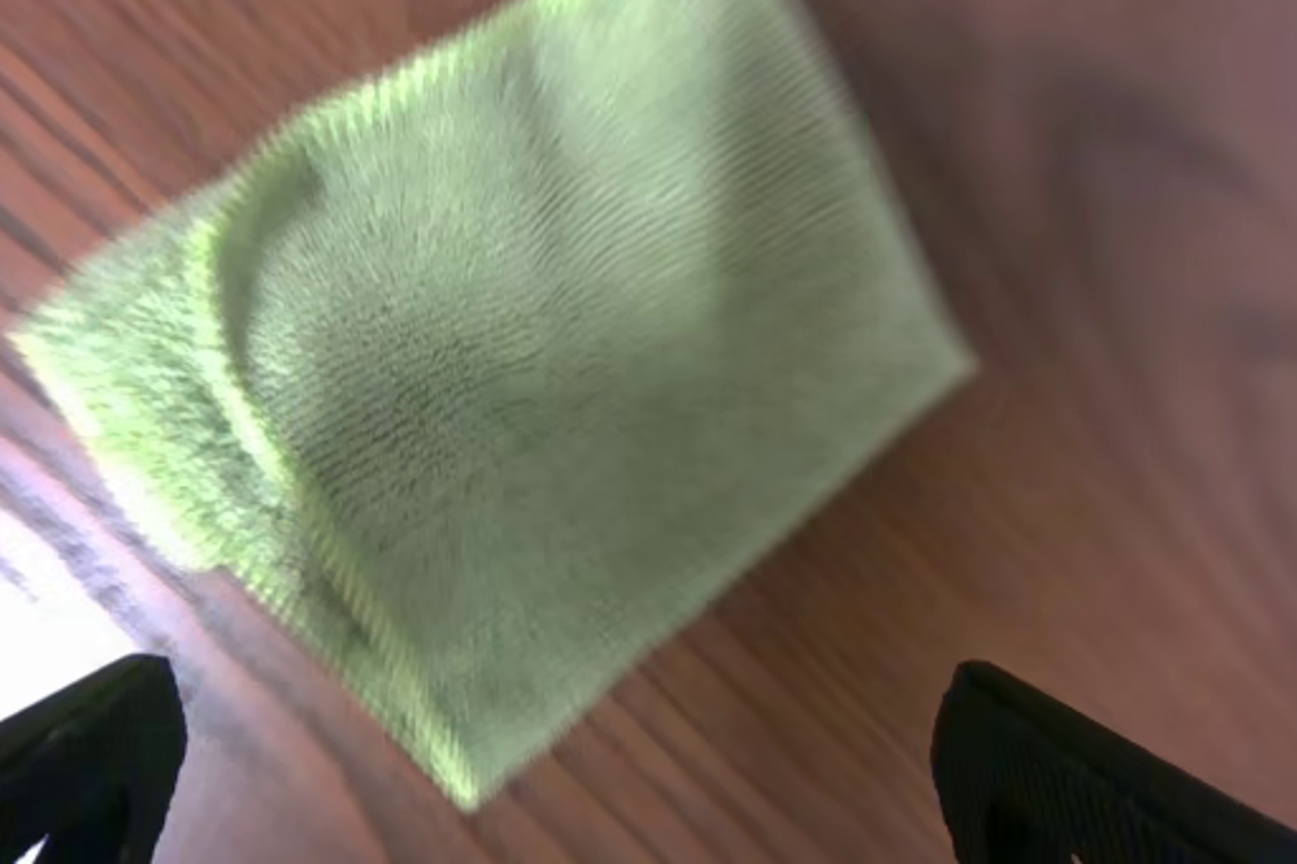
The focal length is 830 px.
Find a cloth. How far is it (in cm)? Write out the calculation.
Pixel: (474, 373)
Edges: (345, 91), (700, 606)
Size in the image = sqrt((700 - 345)^2 + (606 - 91)^2) = 625 px
Actual size ≈ 11.5 cm
Distance = focal length * actual size / size in the image = 830 * 11.5 / 625 = 15.3 cm
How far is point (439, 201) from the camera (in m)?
0.136
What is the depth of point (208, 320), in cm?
12.4
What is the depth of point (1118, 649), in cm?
22.5
